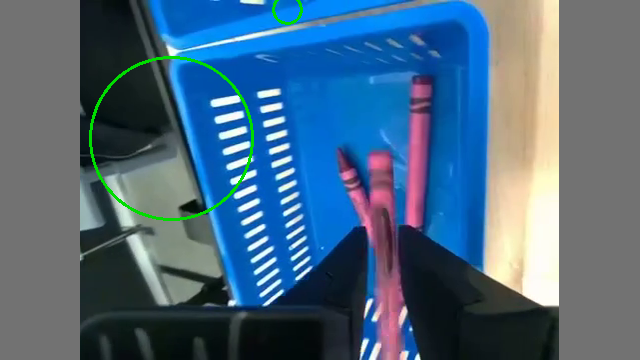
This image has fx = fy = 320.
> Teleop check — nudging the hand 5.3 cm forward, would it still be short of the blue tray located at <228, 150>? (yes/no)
No.
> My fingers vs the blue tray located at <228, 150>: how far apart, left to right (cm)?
Approximately 6.5 cm left.
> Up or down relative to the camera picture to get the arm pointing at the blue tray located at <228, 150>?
Shift up, then it points at the blue tray located at <228, 150>.
